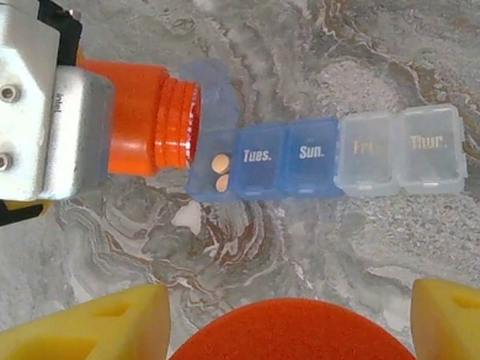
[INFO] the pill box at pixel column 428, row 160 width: 0.031 metres
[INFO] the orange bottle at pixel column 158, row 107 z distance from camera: 0.213 metres
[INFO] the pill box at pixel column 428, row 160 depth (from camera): 0.224 metres
